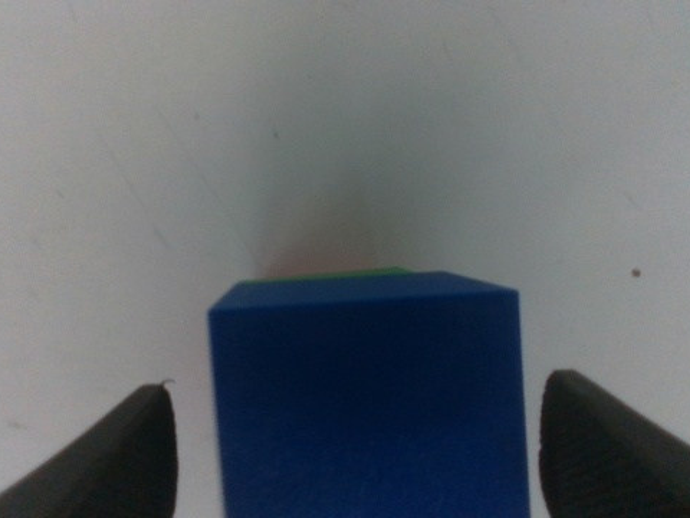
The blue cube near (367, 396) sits 135 millimeters from the camera.
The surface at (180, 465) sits 250 millimeters from the camera.
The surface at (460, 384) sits 139 millimeters from the camera.
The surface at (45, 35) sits 237 millimeters from the camera.
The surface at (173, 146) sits 242 millimeters from the camera.
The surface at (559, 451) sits 110 millimeters from the camera.
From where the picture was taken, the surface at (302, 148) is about 244 millimeters away.
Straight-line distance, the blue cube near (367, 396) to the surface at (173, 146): 145 millimeters.
